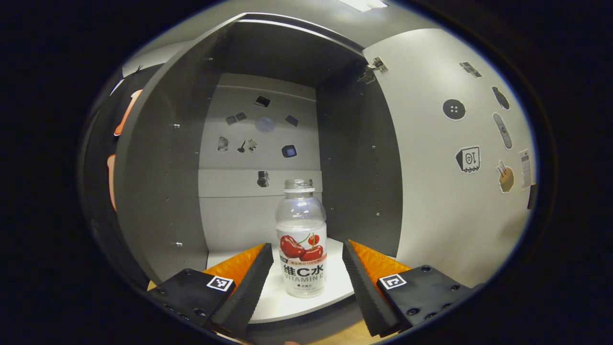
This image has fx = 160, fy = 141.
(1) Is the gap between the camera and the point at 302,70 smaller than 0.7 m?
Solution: Yes.
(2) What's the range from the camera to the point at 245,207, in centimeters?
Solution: 35.0
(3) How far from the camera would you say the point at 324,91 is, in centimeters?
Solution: 45.7
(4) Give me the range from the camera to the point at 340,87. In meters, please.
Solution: 0.387
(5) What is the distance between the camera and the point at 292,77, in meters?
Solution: 0.435
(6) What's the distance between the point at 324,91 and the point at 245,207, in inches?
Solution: 19.0
